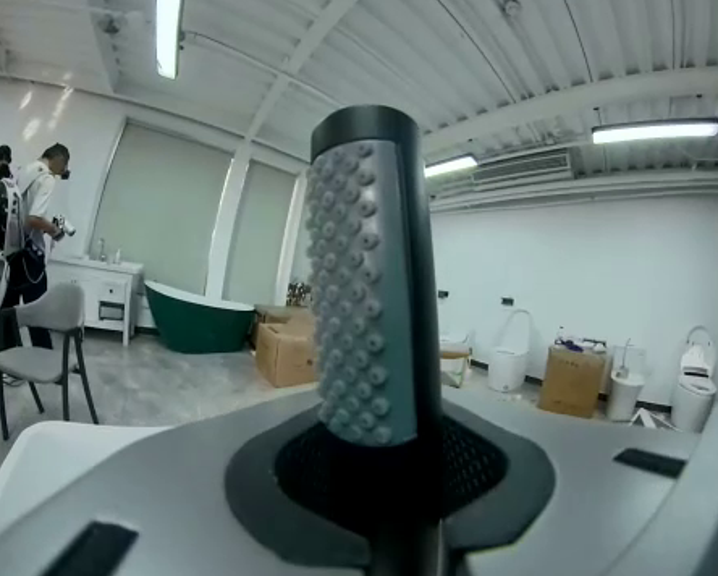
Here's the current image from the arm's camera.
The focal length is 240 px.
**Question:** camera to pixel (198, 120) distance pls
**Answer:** 250 cm, roughly.

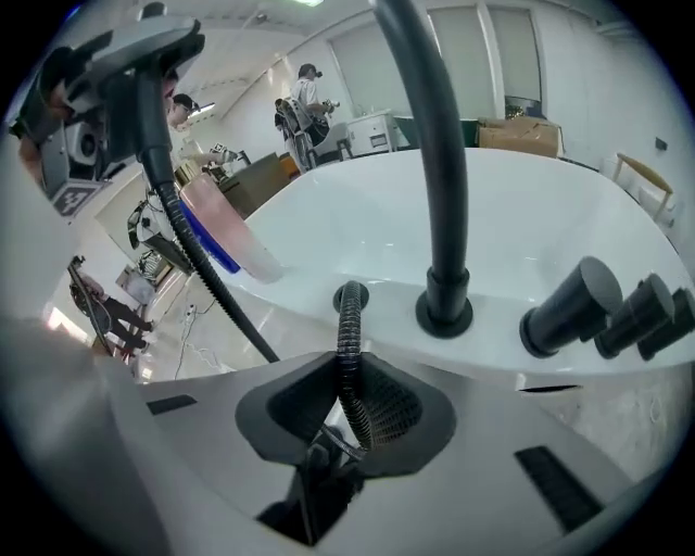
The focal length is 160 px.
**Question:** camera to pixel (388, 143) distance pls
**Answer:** 228 cm, roughly.

